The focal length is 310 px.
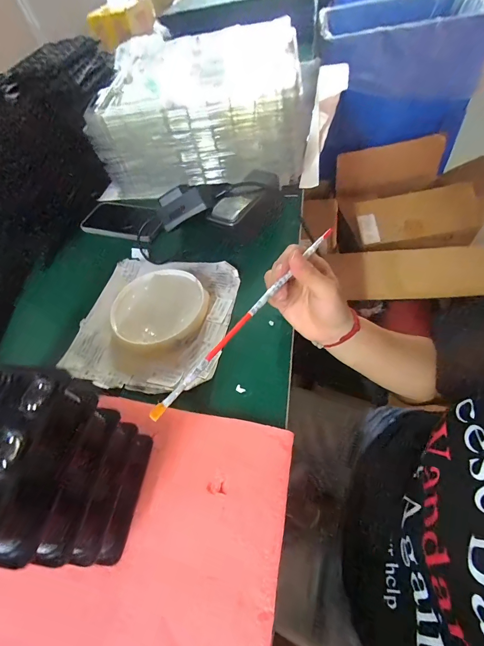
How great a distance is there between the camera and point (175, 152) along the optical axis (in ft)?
1.661

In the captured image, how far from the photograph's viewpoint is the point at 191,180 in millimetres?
545

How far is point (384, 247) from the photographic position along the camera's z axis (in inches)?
42.42

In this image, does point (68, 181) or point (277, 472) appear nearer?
point (277, 472)

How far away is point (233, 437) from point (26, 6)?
1.462 meters

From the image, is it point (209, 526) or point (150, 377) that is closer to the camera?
point (209, 526)

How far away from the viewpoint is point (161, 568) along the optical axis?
0.238 m

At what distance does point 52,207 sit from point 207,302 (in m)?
0.322

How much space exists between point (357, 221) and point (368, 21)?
3.199 feet

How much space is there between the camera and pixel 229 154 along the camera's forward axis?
0.508 m

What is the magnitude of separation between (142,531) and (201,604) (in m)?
0.069

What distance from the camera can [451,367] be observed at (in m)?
0.673

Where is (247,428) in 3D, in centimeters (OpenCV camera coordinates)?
(0.5, 9.8, 29.1)

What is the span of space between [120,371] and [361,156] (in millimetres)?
1289

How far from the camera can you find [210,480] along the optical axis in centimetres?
27.1

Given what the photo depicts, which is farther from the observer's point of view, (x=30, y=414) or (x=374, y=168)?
(x=374, y=168)

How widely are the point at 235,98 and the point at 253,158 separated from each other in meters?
0.220

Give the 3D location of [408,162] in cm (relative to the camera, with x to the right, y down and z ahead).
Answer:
(70.4, -67.8, 131.9)

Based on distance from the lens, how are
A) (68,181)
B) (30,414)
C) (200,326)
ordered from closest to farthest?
(30,414) < (200,326) < (68,181)

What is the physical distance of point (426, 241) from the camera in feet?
3.462

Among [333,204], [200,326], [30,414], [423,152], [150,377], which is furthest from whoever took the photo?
[423,152]

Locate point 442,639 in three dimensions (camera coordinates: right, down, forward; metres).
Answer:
(0.173, 0.272, 0.270)

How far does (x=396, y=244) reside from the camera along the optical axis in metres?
1.073
